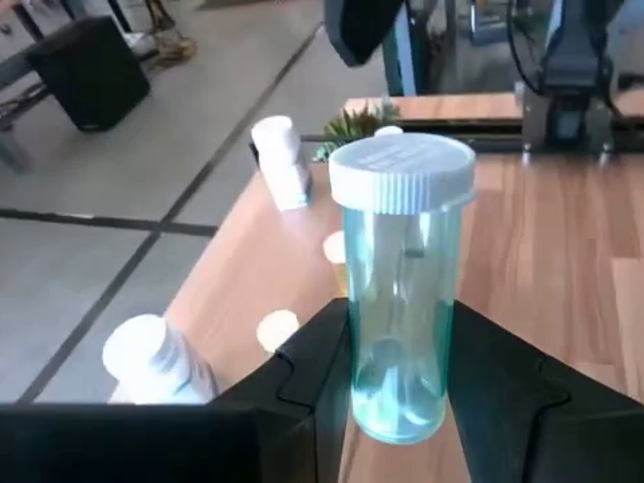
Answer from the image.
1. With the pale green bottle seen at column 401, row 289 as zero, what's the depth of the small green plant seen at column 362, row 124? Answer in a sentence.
Along the depth axis, the small green plant seen at column 362, row 124 lies beyond the pale green bottle seen at column 401, row 289 by 55.1 cm.
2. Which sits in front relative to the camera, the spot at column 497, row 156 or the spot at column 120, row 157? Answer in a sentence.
The spot at column 497, row 156 and the spot at column 120, row 157 differ in depth, and the closer of them is the spot at column 497, row 156.
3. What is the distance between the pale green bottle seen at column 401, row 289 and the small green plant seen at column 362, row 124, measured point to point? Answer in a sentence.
Between the pale green bottle seen at column 401, row 289 and the small green plant seen at column 362, row 124, the distance is 58.2 cm.
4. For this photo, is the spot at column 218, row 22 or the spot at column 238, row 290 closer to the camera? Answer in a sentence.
Of the spot at column 218, row 22 and the spot at column 238, row 290, nearest the camera position is the spot at column 238, row 290.
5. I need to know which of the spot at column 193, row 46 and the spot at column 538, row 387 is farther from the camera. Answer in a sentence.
Between the spot at column 193, row 46 and the spot at column 538, row 387, the object deeper in the scene is the spot at column 193, row 46.
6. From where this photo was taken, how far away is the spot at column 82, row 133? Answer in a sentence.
By my estimate, the spot at column 82, row 133 is 335.5 cm from the camera.
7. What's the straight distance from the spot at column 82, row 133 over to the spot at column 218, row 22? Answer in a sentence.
The real-world distance between the spot at column 82, row 133 and the spot at column 218, row 22 is approximately 206.6 cm.
